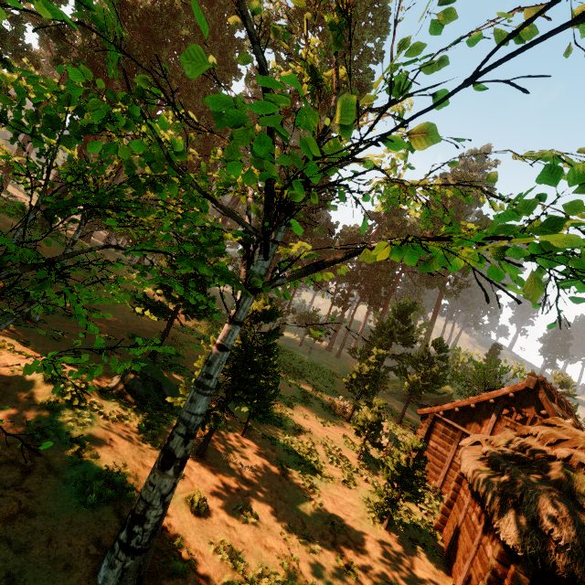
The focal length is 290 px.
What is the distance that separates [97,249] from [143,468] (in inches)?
291

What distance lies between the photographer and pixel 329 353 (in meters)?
54.1

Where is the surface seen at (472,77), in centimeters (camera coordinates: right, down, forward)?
(135, -161, 219)

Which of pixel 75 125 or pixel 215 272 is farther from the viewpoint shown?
pixel 75 125

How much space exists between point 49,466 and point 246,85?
62861mm

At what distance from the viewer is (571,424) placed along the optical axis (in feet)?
35.1

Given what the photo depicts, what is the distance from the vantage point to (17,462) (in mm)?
6727

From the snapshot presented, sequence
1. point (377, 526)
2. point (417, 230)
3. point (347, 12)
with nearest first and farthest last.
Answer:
point (347, 12), point (377, 526), point (417, 230)

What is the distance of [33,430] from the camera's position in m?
7.70

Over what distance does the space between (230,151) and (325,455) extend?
1529 centimetres

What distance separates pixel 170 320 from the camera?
16938 mm

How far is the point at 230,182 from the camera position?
29.0 ft

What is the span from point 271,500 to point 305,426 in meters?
8.00

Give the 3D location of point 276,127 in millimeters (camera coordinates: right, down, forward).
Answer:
(-191, -1972, 3496)

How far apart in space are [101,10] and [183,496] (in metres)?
10.8

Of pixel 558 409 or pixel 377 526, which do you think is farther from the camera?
pixel 558 409

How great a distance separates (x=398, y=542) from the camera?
10.8 m

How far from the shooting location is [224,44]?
35.4 m

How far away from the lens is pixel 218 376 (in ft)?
18.7

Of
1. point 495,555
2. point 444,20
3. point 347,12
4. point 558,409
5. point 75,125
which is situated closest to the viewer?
point 444,20

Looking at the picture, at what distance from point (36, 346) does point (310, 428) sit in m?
14.1

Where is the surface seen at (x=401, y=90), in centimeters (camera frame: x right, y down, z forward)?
(175, -325, 470)
